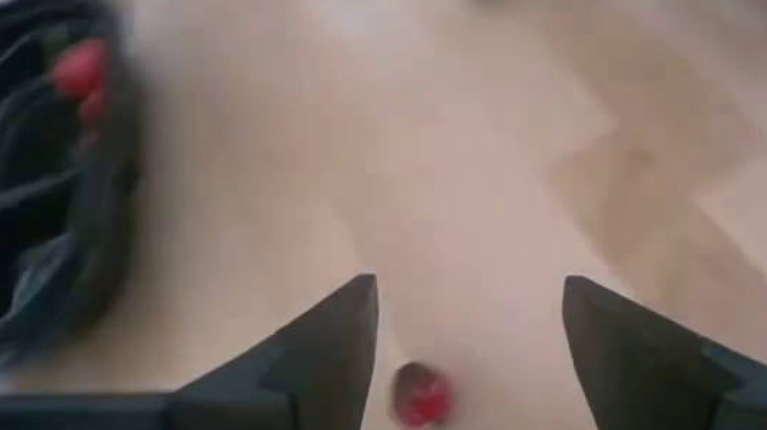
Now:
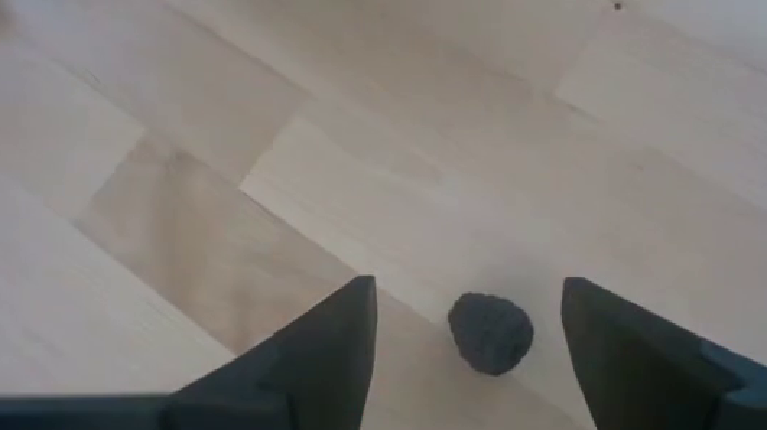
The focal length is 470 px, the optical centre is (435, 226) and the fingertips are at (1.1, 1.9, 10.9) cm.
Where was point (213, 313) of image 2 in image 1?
[640, 280]
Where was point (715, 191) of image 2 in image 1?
out of view
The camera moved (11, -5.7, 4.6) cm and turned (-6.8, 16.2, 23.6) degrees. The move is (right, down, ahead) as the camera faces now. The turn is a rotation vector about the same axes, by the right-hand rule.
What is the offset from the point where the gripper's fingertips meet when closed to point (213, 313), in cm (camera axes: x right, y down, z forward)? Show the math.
In image 1: (640, 280)
Lens distortion: small
With the camera's turn undone = (640, 280) rotated by (6.8, -16.2, -23.6) degrees = (492, 169)
Parallax in x = 492 - 213 = 279 px
Pixels from centre = 492 - 435 = 57 px
Depth = (focal length × move right - pixels from centre × move ahead) / parallax = (470 × 11 - 57 × 4.6) / 279 = (5170 - 262.2) / 279 = 4907.8 / 279 = 17.6 cm
Right of the camera = (x - centre x) × depth / focal length = (213 - 435) × 17.6 / 470 = -8.3 cm
Down from the camera = (y - centre y) × depth / focal length = (313 - 226) × 17.6 / 470 = 3.3 cm
From the fingertips = (right, down, depth) - fingertips = (-8.3, 3.3, 17.6) - (1.1, 1.9, 10.9) = (-9.4, 1.4, 6.7) cm
Between the fingers? no
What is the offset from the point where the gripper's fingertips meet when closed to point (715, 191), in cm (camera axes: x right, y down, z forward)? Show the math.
In image 1: out of view, so can't triangulate
Depth by eye ≈ 16.2 cm
Right of the camera = (x - centre x) × depth / focal length = (715 - 435) × 16.2 / 470 = 9.7 cm
Down from the camera = (y - centre y) × depth / focal length = (191 - 226) × 16.2 / 470 = -1.2 cm
From the fingertips = (right, down, depth) - fingertips = (9.7, -1.2, 16.2) - (1.1, 1.9, 10.9) = (8.6, -3.1, 5.3) cm
Between the fingers? no
